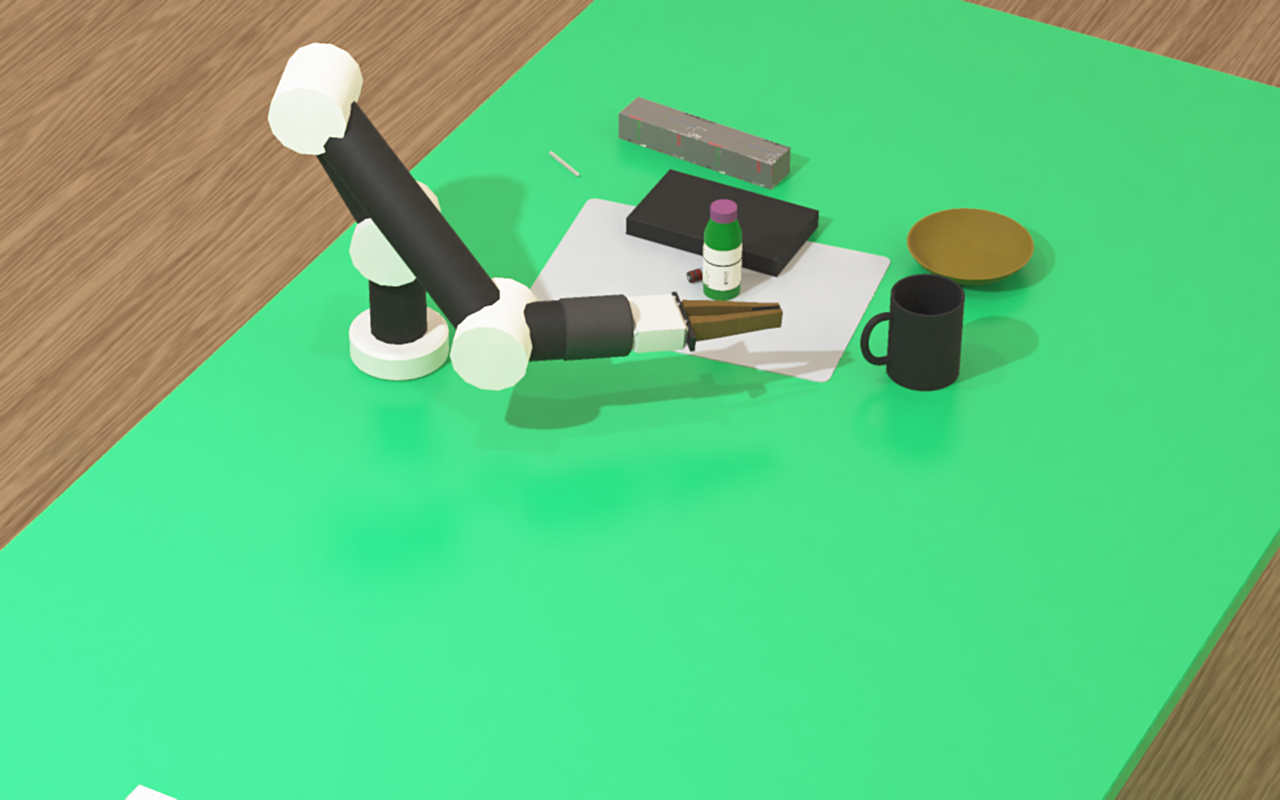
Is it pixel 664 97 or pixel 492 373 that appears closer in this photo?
pixel 492 373

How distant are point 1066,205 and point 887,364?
411mm

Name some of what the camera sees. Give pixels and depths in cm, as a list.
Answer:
- box (704, 143): 461.9 cm
- mug (921, 332): 423.4 cm

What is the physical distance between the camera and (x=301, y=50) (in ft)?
13.632

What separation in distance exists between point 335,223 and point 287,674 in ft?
6.927

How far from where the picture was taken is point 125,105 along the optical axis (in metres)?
6.186

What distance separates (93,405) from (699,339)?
1.599 meters

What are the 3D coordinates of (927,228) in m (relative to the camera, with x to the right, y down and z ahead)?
(0.335, -0.200, 4.501)

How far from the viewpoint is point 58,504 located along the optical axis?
13.461 ft

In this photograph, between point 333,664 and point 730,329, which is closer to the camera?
point 333,664

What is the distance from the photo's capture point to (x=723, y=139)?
462.2 centimetres

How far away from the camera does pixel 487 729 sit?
3822mm

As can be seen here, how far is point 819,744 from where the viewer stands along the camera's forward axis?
12.496ft

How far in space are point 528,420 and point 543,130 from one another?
588 millimetres

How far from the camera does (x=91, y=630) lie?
3937 mm

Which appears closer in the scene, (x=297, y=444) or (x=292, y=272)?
(x=297, y=444)

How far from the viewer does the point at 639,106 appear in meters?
4.679

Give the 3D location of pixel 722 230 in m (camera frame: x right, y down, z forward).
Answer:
(0.093, -0.191, 4.362)
